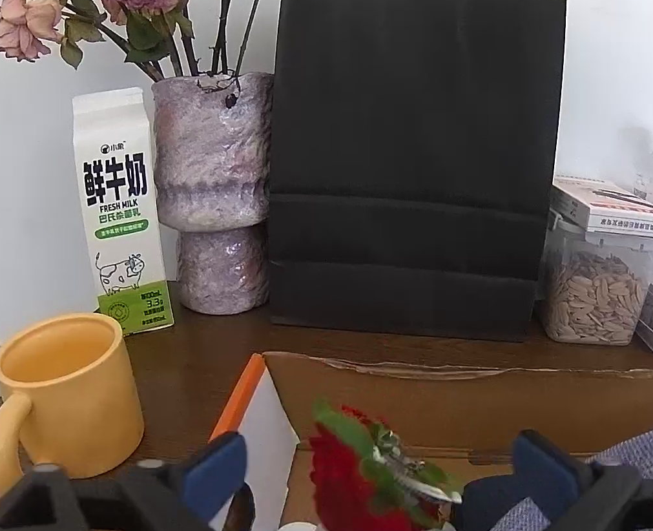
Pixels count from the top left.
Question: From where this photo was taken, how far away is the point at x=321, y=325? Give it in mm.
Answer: Looks like 472 millimeters.

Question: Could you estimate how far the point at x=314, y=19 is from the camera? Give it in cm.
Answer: About 39.3 centimeters.

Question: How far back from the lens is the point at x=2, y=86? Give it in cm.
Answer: Somewhere near 56.7 centimeters.

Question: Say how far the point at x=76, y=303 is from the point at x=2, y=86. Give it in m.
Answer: About 0.356 meters.

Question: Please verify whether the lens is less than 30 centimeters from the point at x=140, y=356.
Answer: no

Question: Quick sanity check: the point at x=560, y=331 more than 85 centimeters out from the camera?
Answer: no

